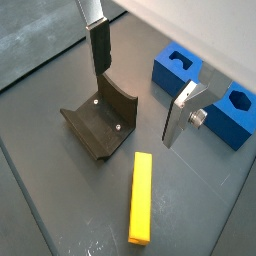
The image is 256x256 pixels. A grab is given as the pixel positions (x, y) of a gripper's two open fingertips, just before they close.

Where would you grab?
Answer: [[125, 196], [155, 201]]

